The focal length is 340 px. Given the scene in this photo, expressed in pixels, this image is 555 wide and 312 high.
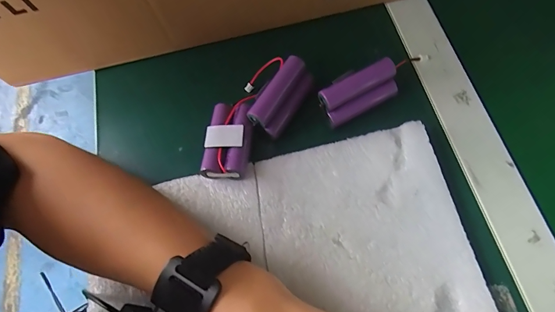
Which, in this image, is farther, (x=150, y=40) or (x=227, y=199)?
(x=150, y=40)

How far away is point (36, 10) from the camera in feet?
0.868

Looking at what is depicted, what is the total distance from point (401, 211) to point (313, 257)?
0.074 meters

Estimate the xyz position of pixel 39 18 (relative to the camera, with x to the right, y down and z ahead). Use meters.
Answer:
(-0.186, -0.107, 0.273)

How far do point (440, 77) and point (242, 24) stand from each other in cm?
22.7

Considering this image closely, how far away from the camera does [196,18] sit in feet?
1.146

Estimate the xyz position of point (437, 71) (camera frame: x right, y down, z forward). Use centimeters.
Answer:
(14.7, -7.7, 31.3)

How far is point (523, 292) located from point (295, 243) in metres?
0.164

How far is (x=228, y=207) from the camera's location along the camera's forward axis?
269mm

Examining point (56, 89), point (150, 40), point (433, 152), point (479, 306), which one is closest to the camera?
point (479, 306)

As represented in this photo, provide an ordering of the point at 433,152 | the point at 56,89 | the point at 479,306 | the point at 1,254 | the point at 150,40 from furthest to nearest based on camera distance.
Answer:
the point at 56,89 → the point at 1,254 → the point at 150,40 → the point at 433,152 → the point at 479,306

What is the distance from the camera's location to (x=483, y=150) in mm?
283

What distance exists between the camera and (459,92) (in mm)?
303

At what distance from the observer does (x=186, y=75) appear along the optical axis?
0.345 meters

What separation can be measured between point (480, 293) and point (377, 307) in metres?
0.070

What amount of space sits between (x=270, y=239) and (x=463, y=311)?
0.462ft

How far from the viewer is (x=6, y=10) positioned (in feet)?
0.855

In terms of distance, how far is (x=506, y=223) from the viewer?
0.257m

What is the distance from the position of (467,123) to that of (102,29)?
0.322 metres

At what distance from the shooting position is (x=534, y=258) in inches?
9.80

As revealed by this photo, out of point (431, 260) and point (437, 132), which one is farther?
point (437, 132)

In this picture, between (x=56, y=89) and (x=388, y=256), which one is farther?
(x=56, y=89)

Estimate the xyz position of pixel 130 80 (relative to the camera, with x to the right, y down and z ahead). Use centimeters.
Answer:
(-14.4, -7.3, 33.8)
